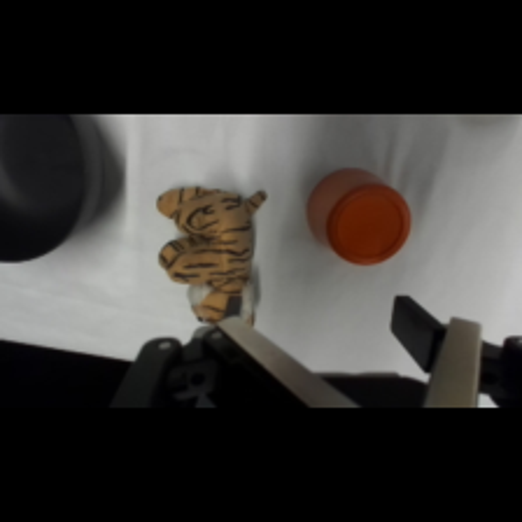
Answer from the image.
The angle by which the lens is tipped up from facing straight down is 17°.
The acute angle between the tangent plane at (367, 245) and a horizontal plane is 3°.
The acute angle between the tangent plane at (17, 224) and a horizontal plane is 57°.
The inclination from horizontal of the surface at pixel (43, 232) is 60°.
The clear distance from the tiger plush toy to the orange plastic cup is 4.2 cm.
